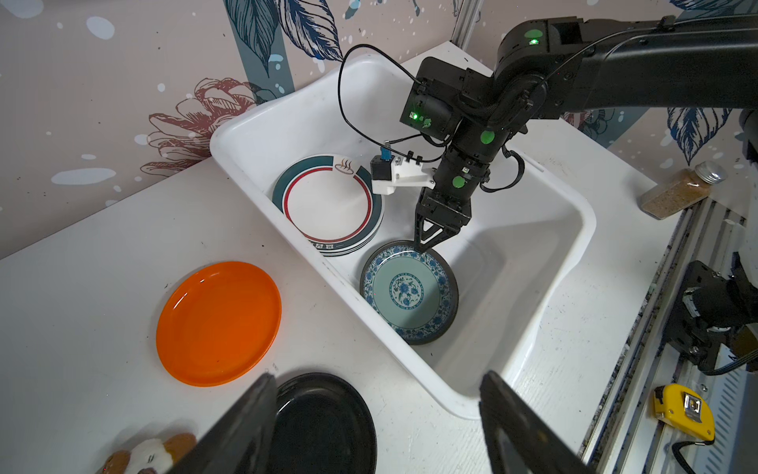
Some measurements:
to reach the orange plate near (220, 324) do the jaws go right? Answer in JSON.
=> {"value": false}
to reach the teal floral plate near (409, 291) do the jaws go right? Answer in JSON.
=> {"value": true}
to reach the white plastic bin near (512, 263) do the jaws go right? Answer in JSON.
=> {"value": true}
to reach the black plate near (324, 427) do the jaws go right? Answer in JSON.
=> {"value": false}
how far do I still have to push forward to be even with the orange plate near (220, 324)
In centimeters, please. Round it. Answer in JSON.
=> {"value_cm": 21}
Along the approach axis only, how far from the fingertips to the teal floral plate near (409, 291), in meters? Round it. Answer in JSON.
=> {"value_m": 0.27}
